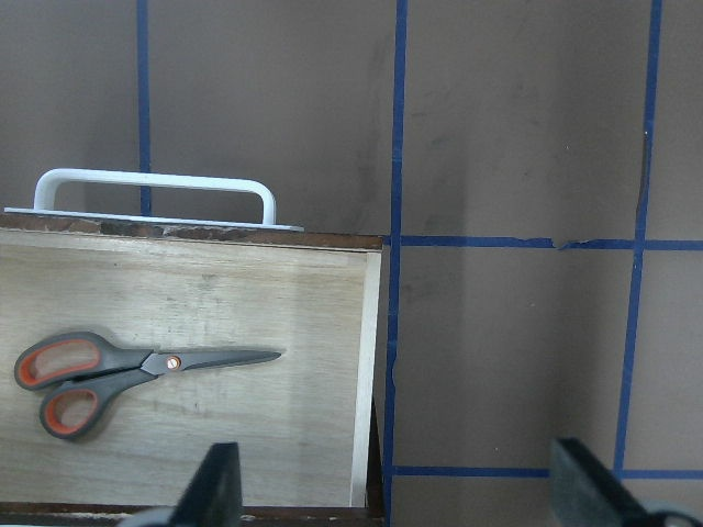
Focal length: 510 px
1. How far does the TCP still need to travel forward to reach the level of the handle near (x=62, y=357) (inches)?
8.9 in
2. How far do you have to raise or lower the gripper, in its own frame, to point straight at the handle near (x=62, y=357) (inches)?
Down 1.4 in
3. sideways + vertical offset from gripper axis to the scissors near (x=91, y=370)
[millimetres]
Left 211 mm; down 43 mm
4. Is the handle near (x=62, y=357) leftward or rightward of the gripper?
Left
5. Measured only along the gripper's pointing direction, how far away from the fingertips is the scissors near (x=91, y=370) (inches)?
8.8 in
